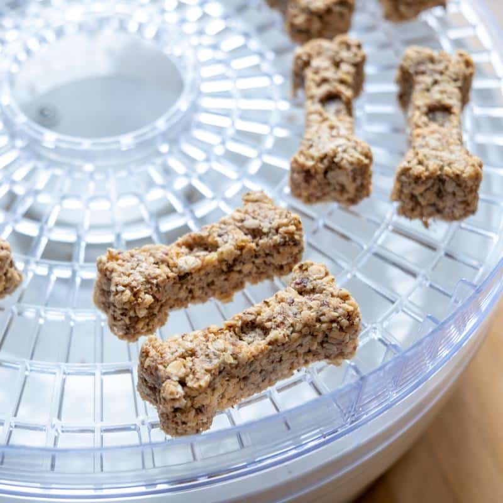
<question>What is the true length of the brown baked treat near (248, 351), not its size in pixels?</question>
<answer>Approx. 0.076 m.</answer>
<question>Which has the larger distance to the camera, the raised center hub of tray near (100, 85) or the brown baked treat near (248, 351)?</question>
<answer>The raised center hub of tray.</answer>
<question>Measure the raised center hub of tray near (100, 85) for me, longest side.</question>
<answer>Approx. 0.081 m.</answer>
